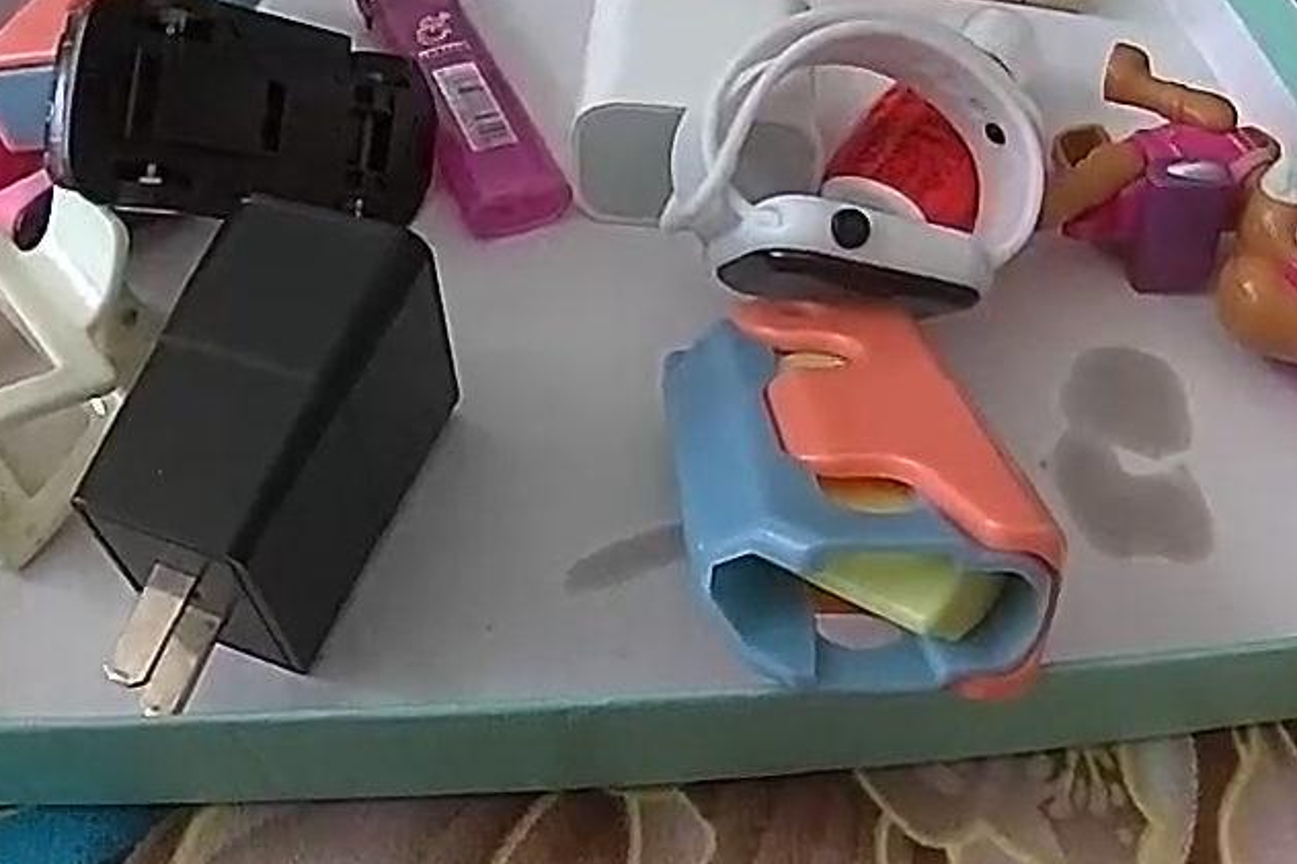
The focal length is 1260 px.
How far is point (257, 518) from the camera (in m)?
0.147
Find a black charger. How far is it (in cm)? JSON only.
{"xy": [288, 405], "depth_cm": 15.1}
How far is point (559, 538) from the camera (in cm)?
18.5
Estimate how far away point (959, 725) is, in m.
0.148
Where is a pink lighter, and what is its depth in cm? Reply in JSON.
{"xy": [493, 163], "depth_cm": 21.2}
